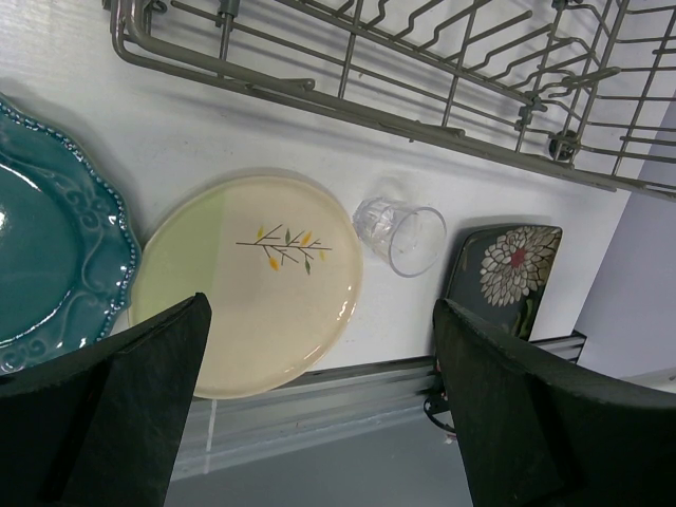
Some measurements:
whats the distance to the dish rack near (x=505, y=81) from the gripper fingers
Around 15.1 inches.
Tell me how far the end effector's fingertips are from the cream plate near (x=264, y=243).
Around 8.4 inches.
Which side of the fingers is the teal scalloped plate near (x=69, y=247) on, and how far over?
Left 6.9 inches.
